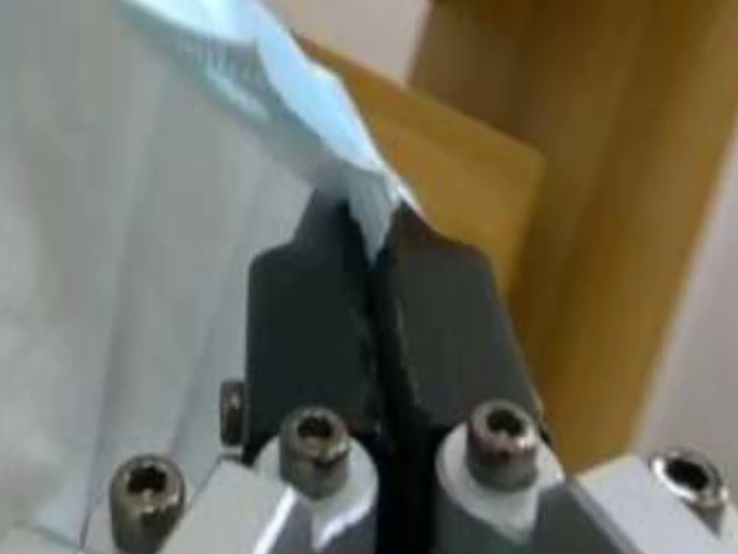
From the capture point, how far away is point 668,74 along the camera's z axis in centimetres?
58.4

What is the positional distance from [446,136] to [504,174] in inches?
2.02

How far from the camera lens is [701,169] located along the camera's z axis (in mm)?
570

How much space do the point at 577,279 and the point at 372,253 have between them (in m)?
0.513

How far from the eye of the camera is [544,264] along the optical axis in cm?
65.2

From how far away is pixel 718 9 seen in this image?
0.559 metres

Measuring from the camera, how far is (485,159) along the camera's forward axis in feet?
1.800

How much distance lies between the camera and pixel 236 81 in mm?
136

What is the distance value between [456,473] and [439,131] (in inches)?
17.33

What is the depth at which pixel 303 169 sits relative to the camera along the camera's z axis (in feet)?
0.452

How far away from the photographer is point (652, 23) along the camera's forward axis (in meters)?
0.604

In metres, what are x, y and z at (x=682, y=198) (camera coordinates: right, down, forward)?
(0.204, -0.040, 0.575)

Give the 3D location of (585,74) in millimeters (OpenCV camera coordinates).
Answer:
(162, -116, 648)

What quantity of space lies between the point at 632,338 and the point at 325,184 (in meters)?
0.486

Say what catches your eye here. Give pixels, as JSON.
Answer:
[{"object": "mask", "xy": [54, 265]}]
